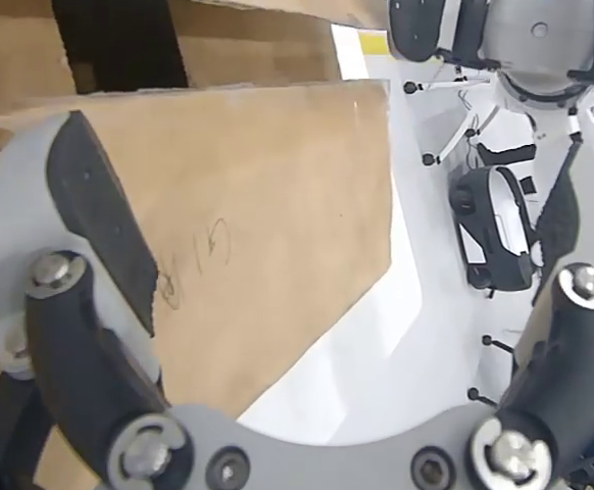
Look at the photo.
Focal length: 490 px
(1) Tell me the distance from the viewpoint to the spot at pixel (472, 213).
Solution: 274.5cm.
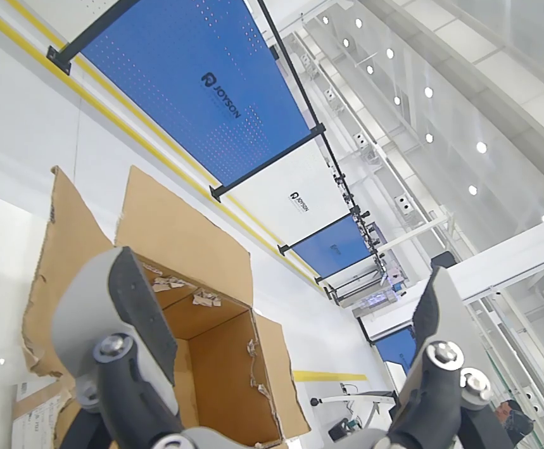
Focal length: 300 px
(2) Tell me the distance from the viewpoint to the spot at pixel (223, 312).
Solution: 54.8cm.
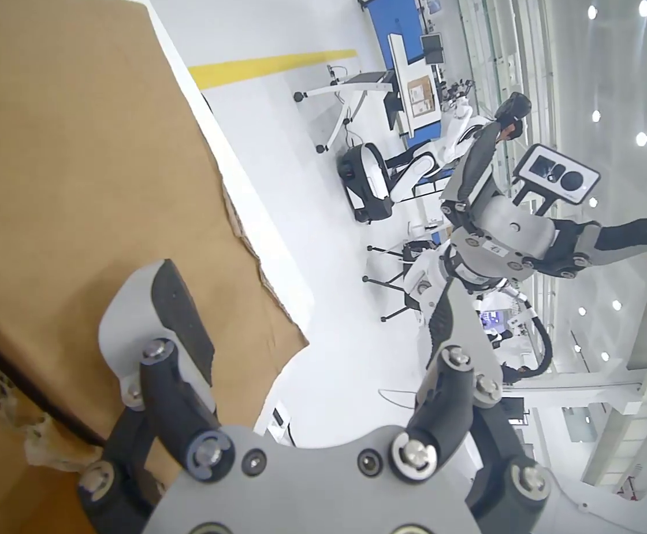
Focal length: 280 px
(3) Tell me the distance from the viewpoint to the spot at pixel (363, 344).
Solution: 237.9cm.
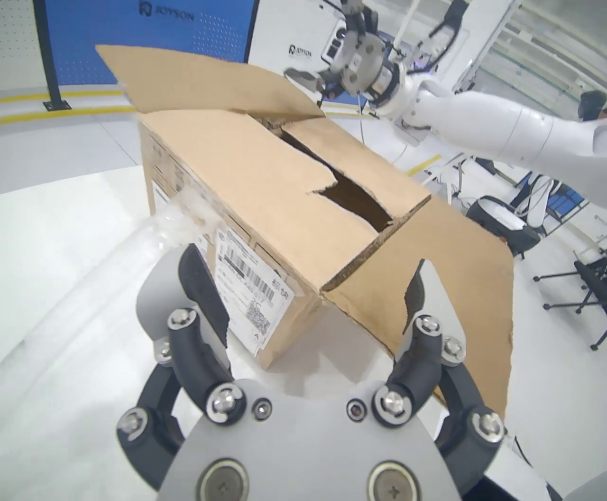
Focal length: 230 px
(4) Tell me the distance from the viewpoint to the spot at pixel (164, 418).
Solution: 7.1cm.
